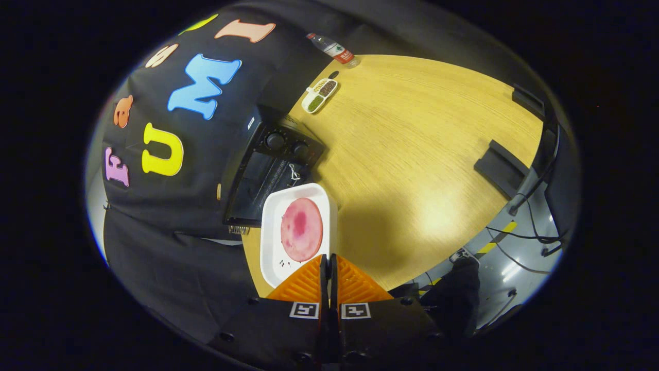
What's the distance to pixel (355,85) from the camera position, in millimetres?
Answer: About 417 millimetres.
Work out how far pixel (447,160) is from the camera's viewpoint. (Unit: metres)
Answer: About 0.206 metres.
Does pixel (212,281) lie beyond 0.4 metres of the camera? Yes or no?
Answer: Yes.
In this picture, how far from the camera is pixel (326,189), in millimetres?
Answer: About 382 millimetres.
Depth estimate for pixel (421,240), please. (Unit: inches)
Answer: About 8.3 inches.
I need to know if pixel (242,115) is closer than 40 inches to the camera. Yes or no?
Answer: Yes.
